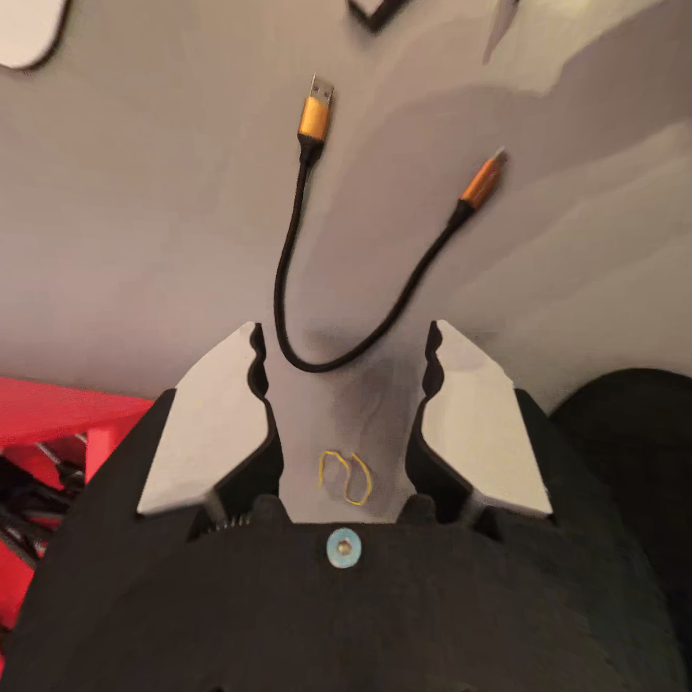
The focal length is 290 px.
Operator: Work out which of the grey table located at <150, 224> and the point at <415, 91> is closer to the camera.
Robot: point at <415, 91>
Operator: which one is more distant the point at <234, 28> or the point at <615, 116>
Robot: point at <234, 28>
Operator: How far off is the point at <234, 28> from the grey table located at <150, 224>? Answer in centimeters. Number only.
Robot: 12.1
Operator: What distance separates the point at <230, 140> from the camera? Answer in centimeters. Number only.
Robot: 16.9
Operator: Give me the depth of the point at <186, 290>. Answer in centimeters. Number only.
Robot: 17.9
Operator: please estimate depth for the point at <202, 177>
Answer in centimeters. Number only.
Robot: 17.3
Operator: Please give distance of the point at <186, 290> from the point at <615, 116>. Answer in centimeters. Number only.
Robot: 24.7
